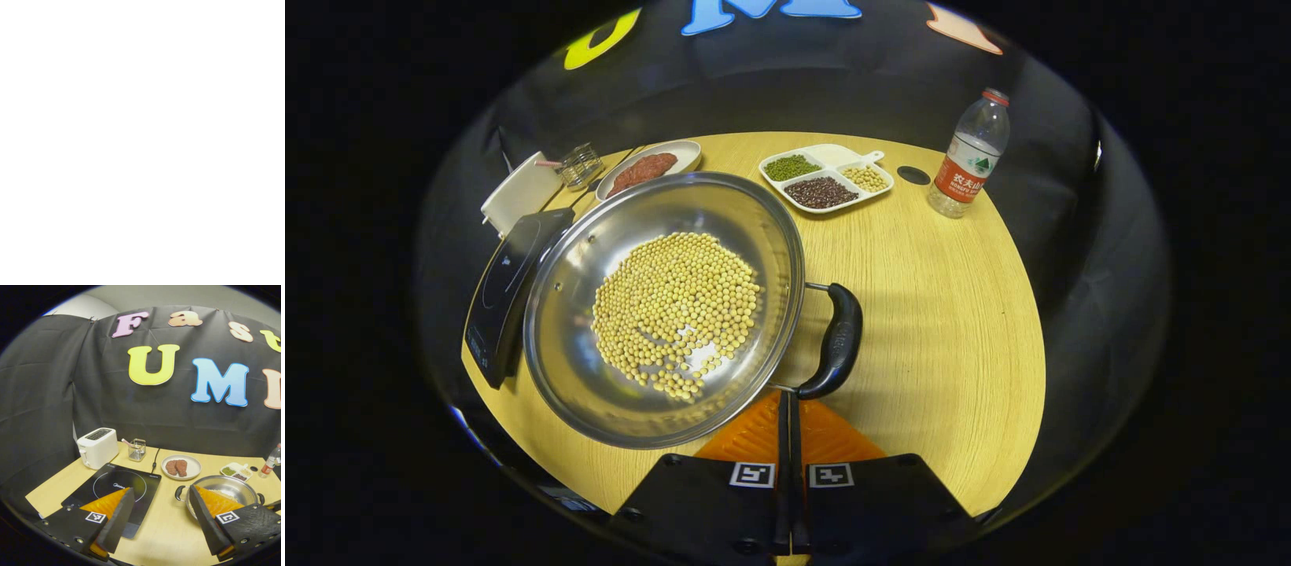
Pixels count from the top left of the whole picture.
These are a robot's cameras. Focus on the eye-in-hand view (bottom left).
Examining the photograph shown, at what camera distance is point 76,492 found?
36.9cm

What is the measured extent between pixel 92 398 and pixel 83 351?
1.760 feet

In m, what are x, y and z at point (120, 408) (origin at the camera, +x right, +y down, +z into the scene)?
(-0.142, -0.139, 0.872)

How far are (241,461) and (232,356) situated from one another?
2.580 ft

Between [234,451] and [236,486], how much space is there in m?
0.409

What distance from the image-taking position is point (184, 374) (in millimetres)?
659

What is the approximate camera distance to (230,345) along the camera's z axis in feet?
1.562

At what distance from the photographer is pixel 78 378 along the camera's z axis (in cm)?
93.4

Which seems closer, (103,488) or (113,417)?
(103,488)

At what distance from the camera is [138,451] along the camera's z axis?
690 mm

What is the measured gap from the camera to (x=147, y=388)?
30.25 inches

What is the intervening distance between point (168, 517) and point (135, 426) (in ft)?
2.217

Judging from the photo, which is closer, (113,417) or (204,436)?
(204,436)

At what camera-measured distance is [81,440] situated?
587 millimetres

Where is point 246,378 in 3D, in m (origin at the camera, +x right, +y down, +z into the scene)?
(0.638, -0.349, 0.512)

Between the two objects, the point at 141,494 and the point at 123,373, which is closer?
the point at 141,494

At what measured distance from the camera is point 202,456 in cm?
70.5

